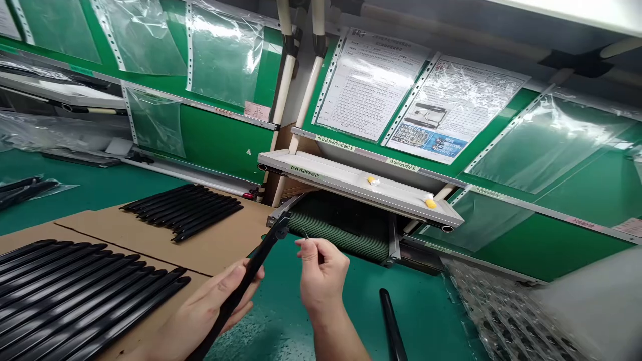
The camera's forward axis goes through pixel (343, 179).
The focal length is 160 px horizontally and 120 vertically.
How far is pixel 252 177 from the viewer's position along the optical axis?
0.707 meters

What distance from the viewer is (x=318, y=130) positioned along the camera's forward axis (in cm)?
52.1

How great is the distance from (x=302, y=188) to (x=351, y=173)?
11.31 inches

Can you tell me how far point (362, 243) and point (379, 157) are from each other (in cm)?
41.7

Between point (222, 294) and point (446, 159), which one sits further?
point (446, 159)

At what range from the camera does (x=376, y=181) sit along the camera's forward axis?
0.525 meters

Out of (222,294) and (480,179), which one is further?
(480,179)

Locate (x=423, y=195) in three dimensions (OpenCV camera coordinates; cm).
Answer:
(26.3, 6.8, 52.3)

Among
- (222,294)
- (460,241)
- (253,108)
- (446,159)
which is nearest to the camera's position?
(222,294)

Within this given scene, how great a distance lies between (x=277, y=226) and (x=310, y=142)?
477mm

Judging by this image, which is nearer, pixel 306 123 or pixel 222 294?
pixel 222 294

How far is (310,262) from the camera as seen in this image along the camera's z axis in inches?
8.30

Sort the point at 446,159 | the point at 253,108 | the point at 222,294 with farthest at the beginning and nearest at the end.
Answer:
1. the point at 253,108
2. the point at 446,159
3. the point at 222,294

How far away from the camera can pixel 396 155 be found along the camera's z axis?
0.524 meters

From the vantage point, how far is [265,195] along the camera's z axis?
79.1 centimetres

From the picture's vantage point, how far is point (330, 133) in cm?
51.7

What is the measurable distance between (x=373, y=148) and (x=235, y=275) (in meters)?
0.490

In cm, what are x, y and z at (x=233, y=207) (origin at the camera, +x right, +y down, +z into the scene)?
(-46.9, 15.3, 68.0)

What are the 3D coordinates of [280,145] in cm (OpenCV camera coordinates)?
(-25.9, -18.9, 65.5)

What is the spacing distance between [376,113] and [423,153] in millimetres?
214

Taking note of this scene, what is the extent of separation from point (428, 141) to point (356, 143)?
212mm

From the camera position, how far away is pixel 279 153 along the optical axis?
0.551 metres

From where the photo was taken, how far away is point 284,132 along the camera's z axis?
632 millimetres
